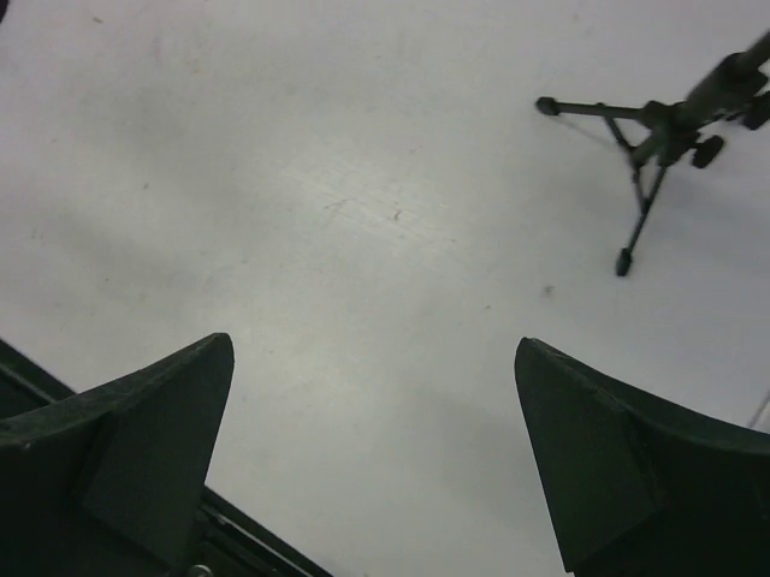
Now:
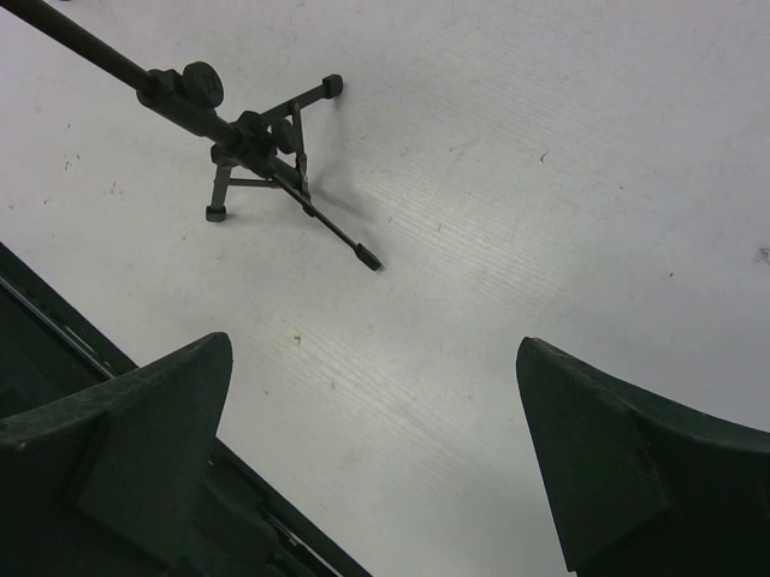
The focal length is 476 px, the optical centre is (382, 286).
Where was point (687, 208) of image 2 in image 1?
[498, 256]
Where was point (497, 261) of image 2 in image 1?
[365, 297]
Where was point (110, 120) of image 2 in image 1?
[23, 170]
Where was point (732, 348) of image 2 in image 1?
hidden
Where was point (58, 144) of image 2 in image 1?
out of view
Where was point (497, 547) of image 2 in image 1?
[373, 510]
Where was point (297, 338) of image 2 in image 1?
hidden
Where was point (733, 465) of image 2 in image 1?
on the gripper
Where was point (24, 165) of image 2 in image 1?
out of view
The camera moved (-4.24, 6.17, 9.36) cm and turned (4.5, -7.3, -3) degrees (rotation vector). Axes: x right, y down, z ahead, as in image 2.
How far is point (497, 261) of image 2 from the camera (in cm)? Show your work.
Match in image 1: (365, 297)
Lens distortion: small
Corrected for the turn = (365, 297) rotated by (-4.5, 7.3, 3) degrees = (424, 335)
Disparity in y = 335 − 261 = 74 px
Pixels from centre = 335 − 286 = 49 px
Depth = (focal length × move down − pixels from centre × move ahead) / disparity = (476 × 6.17 − 49 × 9.36) / 74 = (2936.92 − 458.64) / 74 = 2478.28 / 74 = 33.5 cm
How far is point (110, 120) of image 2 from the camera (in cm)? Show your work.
Match in image 1: (23, 170)
Lens distortion: small
Corrected for the turn = (23, 170) rotated by (-4.5, 7.3, 3) degrees = (120, 201)
Disparity in y = 201 − 120 = 81 px
Pixels from centre = 201 − 286 = -85 px
Depth = (focal length × move down − pixels from centre × move ahead) / disparity = (476 × 6.17 − (-85) × 9.36) / 81 = (2936.92 − (-795.6)) / 81 = 3732.52 / 81 = 46.1 cm
